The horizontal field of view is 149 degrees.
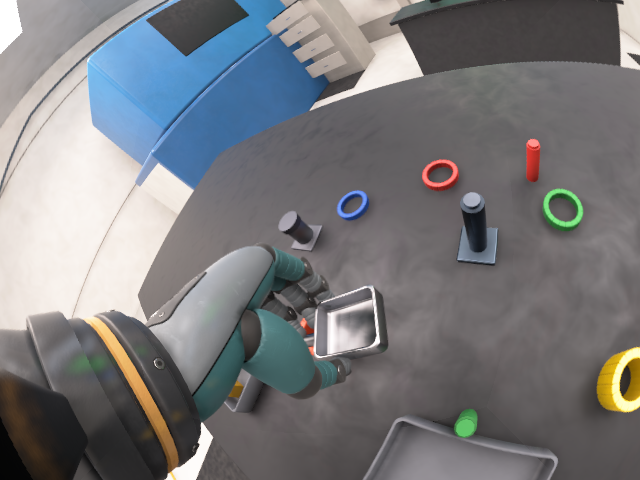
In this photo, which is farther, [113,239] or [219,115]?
[113,239]

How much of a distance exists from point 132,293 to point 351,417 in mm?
5060

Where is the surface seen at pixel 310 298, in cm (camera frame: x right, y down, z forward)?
(-0.8, 4.9, 20.1)

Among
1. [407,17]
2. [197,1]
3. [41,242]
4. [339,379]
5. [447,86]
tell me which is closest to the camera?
[339,379]

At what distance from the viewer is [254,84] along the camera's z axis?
8.388ft

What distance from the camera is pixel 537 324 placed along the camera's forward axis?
17.9 cm

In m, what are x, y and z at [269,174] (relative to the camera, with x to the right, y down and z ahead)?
(-0.156, -0.202, 0.731)

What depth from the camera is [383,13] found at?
3250 millimetres

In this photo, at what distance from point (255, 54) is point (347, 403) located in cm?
353.0

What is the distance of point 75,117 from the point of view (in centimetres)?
246.2

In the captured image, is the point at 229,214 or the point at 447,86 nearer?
the point at 447,86

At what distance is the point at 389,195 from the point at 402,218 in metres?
0.059

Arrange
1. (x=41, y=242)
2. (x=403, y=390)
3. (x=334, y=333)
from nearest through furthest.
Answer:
(x=334, y=333)
(x=403, y=390)
(x=41, y=242)

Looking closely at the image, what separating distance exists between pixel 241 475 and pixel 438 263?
5.772 feet

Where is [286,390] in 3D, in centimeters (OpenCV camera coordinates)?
(-1.6, 7.1, 10.1)

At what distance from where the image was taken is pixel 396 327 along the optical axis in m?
0.283

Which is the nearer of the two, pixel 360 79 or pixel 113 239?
pixel 360 79

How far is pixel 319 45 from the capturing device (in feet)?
8.757

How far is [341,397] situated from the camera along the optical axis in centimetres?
27.0

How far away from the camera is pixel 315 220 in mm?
482

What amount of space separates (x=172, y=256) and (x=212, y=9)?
322.2cm

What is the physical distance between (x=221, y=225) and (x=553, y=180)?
833 mm

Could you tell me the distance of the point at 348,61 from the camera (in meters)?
3.042
